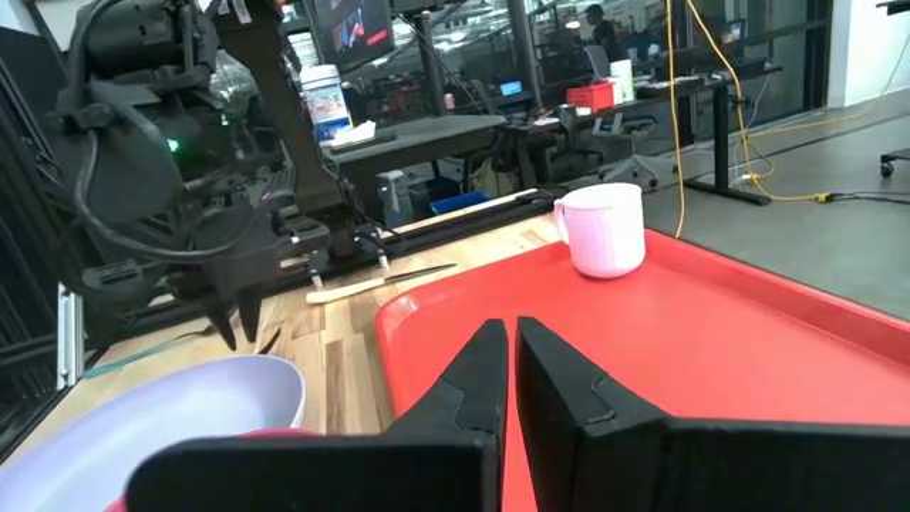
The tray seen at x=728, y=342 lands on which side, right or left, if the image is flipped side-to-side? left
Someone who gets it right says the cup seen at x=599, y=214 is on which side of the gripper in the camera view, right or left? right
